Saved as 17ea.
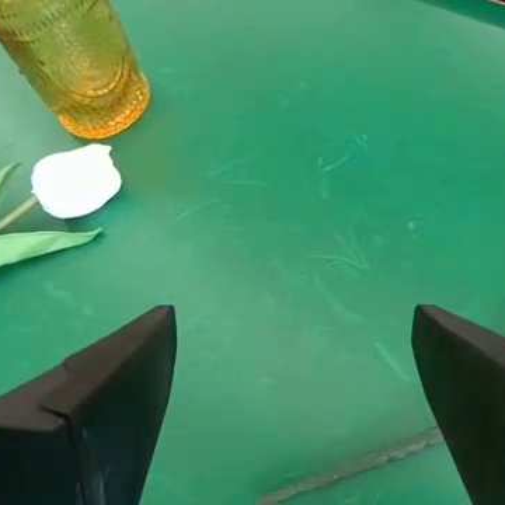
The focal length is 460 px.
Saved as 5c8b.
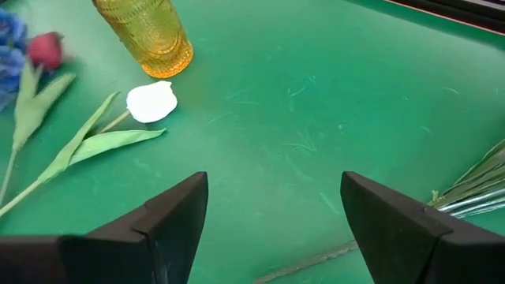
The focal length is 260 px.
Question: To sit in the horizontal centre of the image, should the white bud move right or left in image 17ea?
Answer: right

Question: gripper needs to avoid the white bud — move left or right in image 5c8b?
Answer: right

